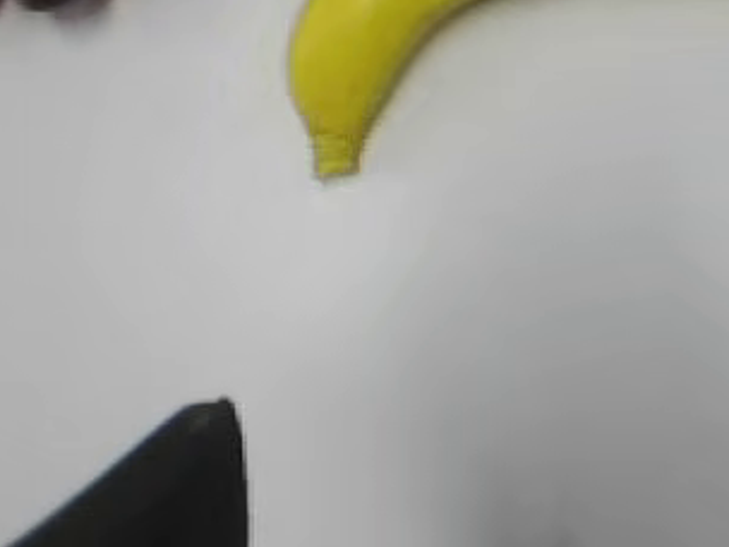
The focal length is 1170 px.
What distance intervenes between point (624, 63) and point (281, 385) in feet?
0.423

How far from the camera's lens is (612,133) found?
1.040ft

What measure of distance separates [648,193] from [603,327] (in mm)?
39

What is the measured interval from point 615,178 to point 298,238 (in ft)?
0.291

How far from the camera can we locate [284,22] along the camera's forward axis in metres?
0.328

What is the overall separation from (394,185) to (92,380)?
0.097 m

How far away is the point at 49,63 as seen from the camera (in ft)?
1.102

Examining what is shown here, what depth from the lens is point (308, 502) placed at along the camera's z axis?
1.083 ft

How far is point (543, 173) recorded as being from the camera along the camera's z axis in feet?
1.048

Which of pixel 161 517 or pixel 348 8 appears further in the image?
pixel 348 8

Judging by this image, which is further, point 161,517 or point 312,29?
point 312,29

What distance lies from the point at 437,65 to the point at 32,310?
0.421ft

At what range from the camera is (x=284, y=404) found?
33.0 centimetres

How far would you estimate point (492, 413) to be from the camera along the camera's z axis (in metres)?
0.323

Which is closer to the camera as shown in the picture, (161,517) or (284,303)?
(161,517)

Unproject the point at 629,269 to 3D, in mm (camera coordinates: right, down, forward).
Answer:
(72, -1, 318)

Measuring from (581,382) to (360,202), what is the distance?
7.8 cm

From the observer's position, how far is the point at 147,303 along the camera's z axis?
13.15 inches

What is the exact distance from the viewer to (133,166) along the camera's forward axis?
0.334 meters

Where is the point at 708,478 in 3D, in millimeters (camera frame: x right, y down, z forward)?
(94, 56, 318)

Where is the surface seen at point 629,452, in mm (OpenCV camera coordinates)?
(72, 49, 319)
